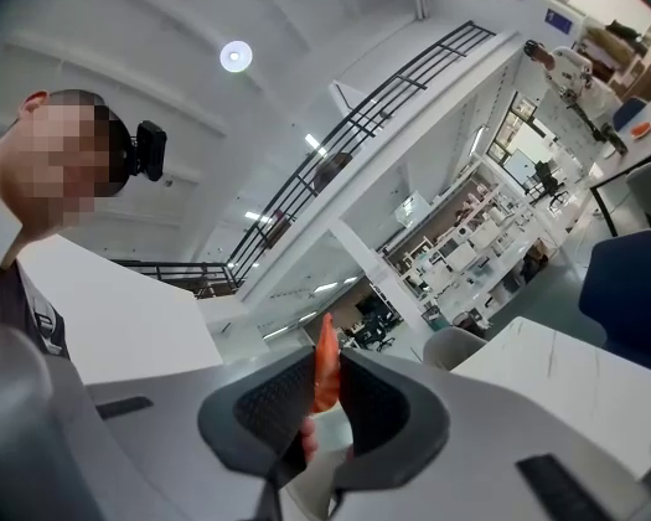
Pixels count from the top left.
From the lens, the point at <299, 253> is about 2.986 m away.
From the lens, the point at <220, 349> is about 4.028 m away.
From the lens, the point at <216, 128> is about 3.315 m away.
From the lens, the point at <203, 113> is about 2.894 m away.
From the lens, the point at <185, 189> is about 3.926 m away.
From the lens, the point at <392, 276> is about 2.294 m away.
